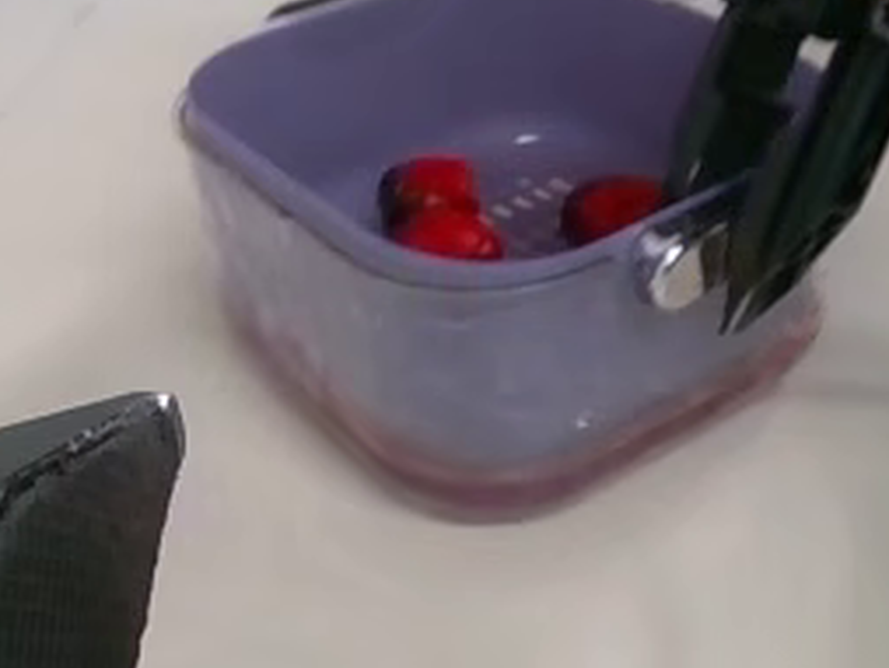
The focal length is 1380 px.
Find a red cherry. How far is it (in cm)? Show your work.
Location: (470, 229)
Endpoints: (401, 225), (498, 239)
Size in the image = sqrt((498 - 401)^2 + (239 - 225)^2) = 98 px
Real size: about 2.9 cm
Distance = focal length * real size / size in the image = 1380 * 2.9 / 98 = 40.8 cm
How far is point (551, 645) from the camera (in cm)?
30.6
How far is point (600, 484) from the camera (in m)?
0.346
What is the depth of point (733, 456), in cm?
35.4
